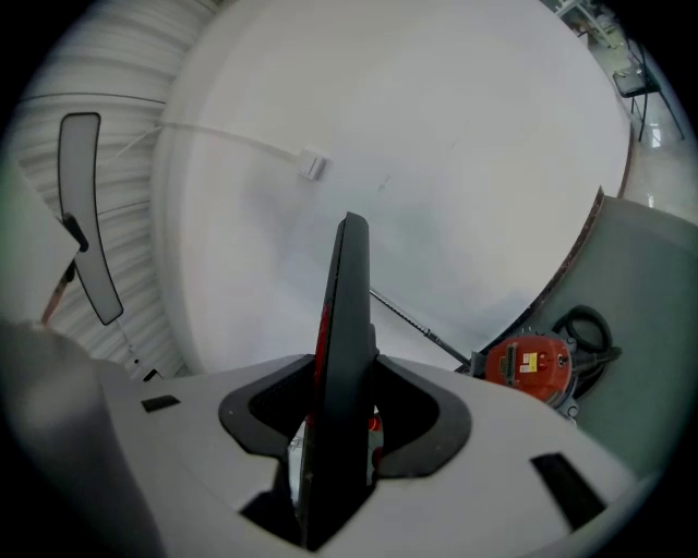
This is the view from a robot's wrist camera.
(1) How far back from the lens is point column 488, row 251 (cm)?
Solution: Looks like 54.7 cm.
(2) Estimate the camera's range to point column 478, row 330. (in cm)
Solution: Estimated at 70.2 cm.
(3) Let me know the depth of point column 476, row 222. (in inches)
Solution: It's about 20.4 in away.
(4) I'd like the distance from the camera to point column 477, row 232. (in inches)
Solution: Depth: 20.9 in.
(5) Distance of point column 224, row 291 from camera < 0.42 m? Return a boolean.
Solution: false
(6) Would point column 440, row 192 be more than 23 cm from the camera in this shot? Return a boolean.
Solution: true
